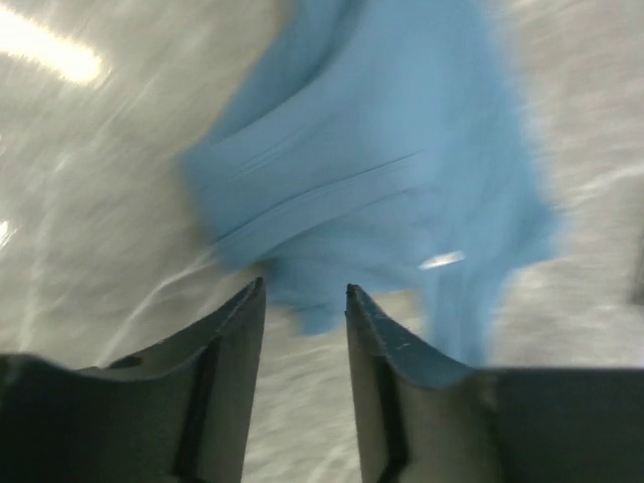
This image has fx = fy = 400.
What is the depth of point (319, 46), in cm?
20.7
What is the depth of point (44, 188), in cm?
16.6
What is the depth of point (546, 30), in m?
0.293
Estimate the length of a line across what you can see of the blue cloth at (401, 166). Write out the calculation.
Physical size ~ 22.2 cm
Edge pixels: (296, 310), (491, 45)
Apparent size = sqrt((491 - 296)**2 + (310 - 45)**2) = 329 px
